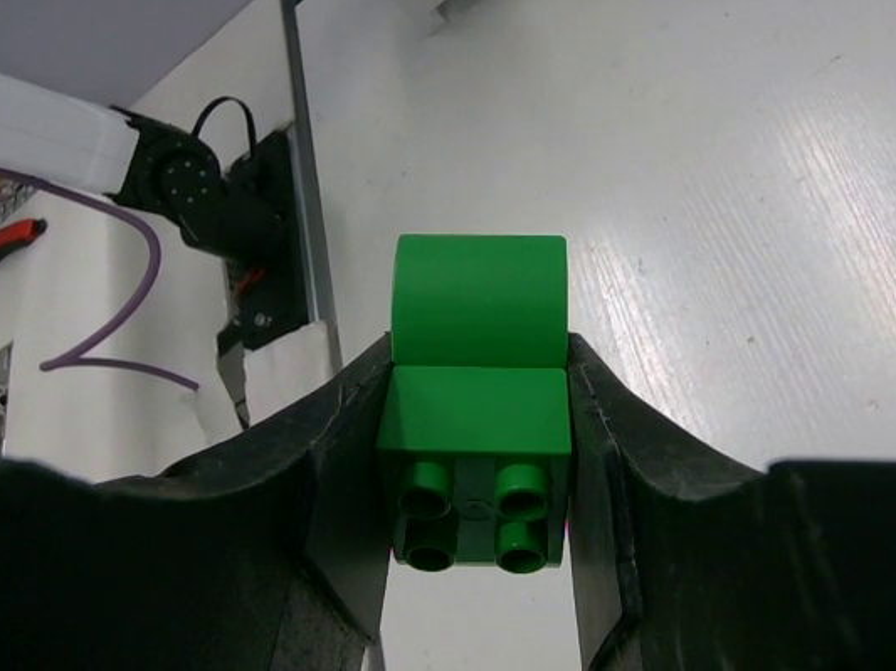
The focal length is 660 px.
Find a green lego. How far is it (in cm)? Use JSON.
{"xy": [478, 310], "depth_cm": 12.1}
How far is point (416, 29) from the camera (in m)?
0.564
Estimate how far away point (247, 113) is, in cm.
63.4
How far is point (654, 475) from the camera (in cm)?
7.1
